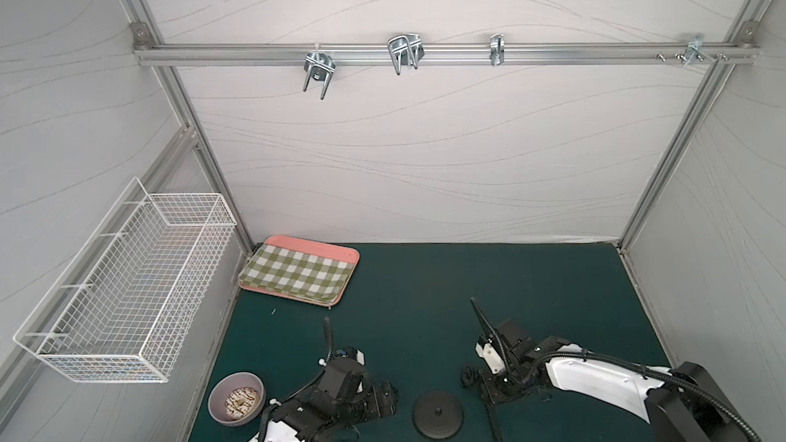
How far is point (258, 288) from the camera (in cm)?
112.2
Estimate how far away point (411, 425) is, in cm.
88.1
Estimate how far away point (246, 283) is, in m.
1.129
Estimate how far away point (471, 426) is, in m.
0.885
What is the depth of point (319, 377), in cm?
66.2
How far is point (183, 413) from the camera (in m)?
0.943
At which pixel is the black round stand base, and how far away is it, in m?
(435, 416), 0.882 m
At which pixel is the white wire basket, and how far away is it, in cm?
(126, 302), 70.2 cm
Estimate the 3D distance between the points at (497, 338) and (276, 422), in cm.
39.9
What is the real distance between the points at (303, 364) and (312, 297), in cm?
46.6
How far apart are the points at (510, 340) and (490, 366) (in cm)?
11.8
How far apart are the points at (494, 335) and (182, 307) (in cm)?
53.6
